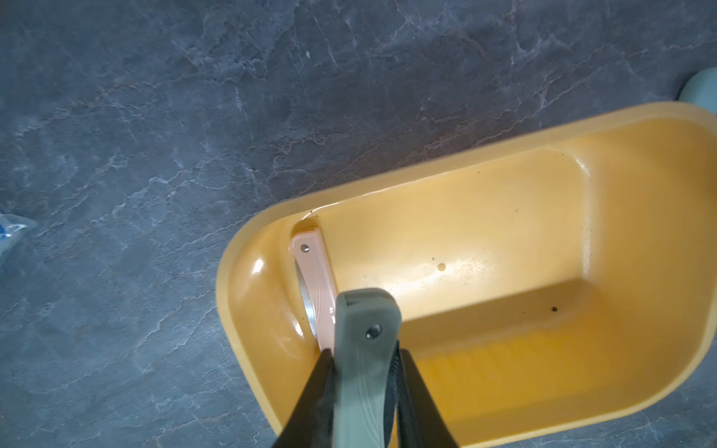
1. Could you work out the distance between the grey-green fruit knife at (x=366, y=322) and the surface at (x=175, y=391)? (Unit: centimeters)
24.0 cm
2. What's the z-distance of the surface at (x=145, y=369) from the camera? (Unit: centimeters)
20.7 cm
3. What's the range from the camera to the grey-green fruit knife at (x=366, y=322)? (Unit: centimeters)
7.5 cm
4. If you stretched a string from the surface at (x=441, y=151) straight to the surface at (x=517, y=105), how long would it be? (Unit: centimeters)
5.2 cm
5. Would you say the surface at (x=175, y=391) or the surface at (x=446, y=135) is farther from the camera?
the surface at (x=175, y=391)
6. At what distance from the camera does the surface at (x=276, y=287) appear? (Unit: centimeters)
16.8 cm
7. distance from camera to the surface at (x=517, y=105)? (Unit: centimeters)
15.7 cm
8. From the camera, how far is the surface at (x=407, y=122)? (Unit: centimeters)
15.7 cm
